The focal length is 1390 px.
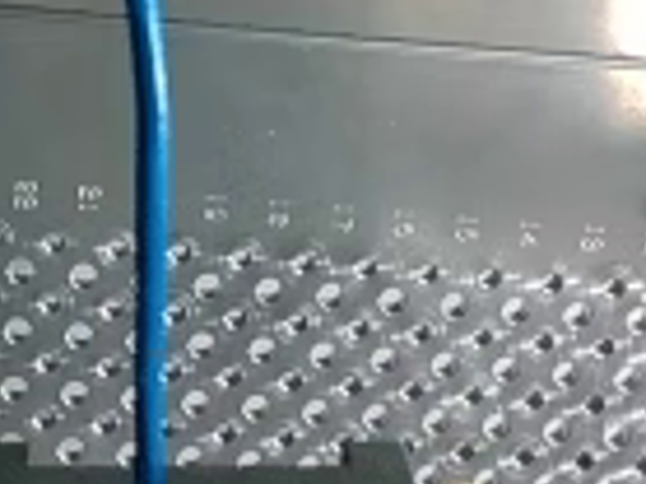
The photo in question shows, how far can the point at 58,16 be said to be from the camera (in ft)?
1.389

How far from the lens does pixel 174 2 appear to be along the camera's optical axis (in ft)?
1.399

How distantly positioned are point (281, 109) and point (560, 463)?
15.2 cm

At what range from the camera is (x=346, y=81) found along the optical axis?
1.434 feet

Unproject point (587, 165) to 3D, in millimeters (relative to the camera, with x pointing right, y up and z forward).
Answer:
(82, 23, 452)

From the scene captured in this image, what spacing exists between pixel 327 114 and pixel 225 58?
3.6 centimetres

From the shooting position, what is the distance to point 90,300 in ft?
1.456

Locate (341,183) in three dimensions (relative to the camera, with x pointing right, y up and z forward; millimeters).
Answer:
(6, 18, 445)

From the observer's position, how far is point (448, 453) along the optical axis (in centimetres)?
47.0

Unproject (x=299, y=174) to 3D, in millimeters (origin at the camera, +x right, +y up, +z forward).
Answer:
(-7, 21, 442)

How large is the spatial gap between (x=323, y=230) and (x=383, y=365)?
0.051 meters

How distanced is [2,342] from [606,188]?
0.198 meters

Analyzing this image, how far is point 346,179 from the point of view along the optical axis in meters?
0.445

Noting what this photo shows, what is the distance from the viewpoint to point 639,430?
18.72 inches

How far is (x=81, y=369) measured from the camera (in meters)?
0.449

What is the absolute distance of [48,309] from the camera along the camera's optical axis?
0.444 m
